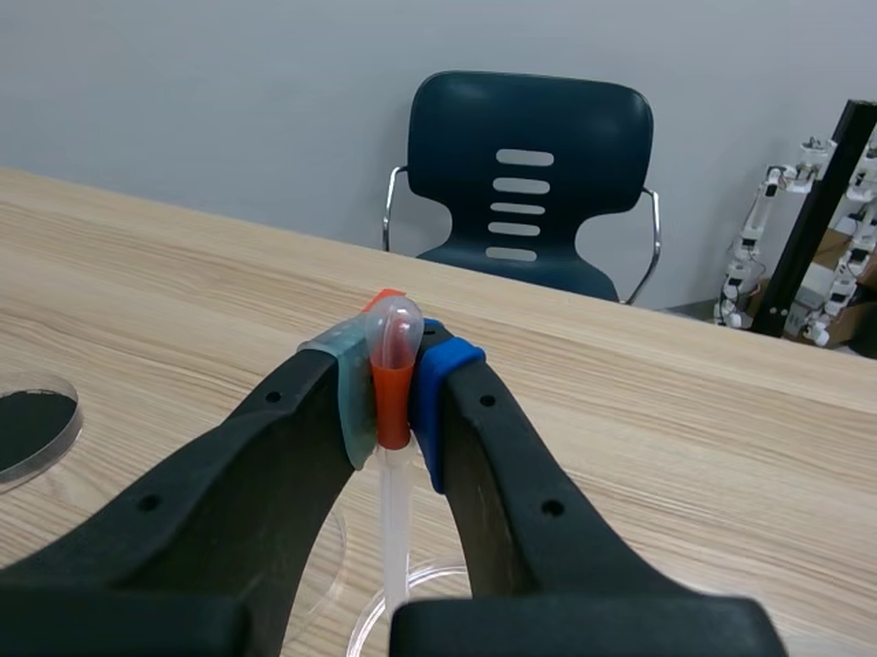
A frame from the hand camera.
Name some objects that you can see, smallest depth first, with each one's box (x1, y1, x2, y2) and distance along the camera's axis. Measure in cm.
clear petri dish: [284, 508, 347, 645], 23.4 cm
clear petri dish: [345, 558, 471, 657], 24.0 cm
clear petri dish: [0, 372, 82, 493], 30.4 cm
dark blue chair: [382, 71, 660, 302], 105.8 cm

